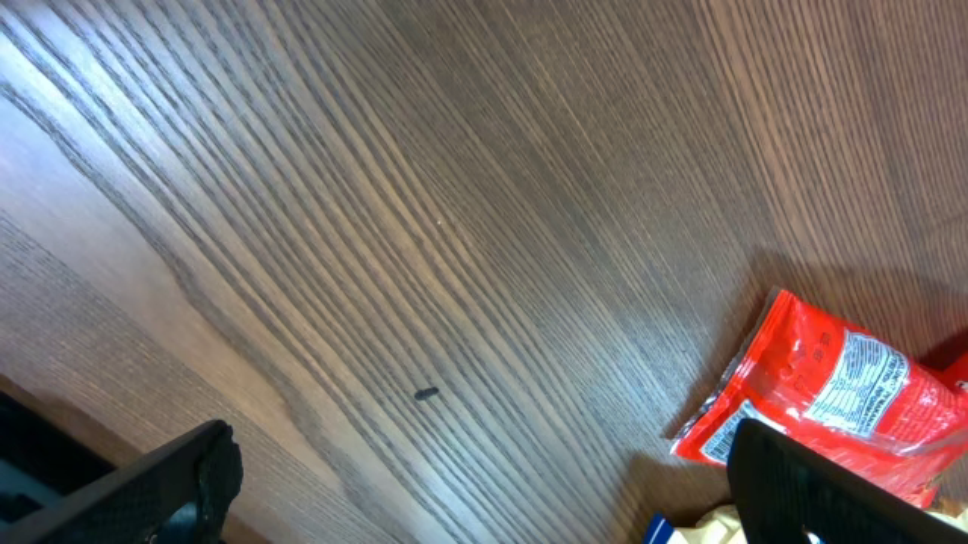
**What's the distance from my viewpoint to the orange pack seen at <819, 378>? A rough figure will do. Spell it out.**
Nine inches

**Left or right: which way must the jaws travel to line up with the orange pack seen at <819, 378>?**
Right

